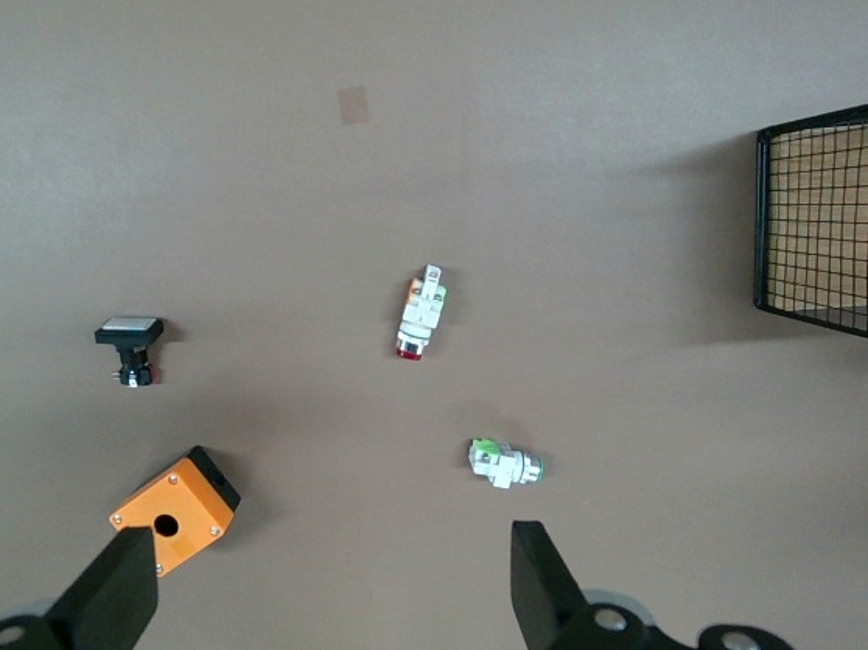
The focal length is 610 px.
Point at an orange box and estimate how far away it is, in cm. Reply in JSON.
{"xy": [189, 504], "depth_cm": 51.9}
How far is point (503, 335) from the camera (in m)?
0.550
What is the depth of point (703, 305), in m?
0.539
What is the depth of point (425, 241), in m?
0.537
